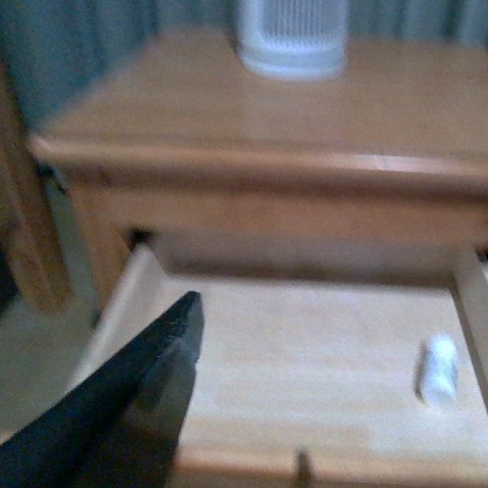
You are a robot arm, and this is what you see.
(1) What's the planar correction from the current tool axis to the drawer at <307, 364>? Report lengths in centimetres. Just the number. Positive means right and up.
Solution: -1.0, -27.4
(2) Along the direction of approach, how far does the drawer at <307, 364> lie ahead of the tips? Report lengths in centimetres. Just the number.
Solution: 23.3
